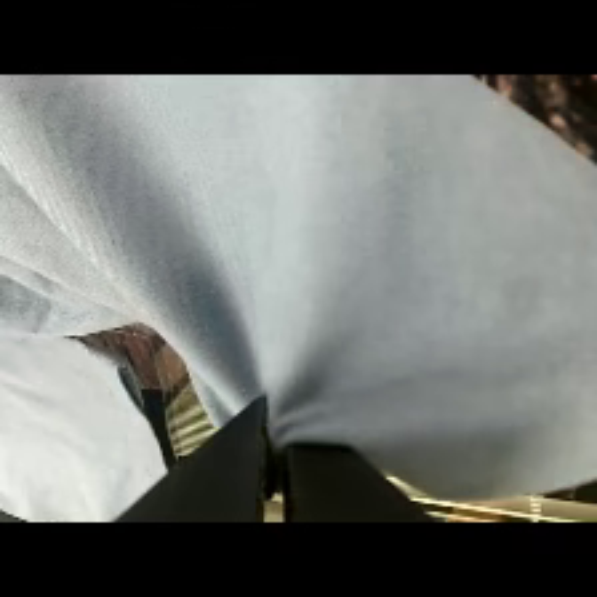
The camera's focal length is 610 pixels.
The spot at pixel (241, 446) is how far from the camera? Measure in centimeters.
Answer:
15.2 cm.
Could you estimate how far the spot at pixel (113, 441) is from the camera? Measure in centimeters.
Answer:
33.9 cm.
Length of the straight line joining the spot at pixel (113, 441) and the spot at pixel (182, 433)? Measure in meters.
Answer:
0.054 m.
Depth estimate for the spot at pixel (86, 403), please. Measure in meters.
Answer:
0.331 m.
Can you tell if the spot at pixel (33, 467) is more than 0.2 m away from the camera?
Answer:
Yes.
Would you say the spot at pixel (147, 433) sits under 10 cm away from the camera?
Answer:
No.
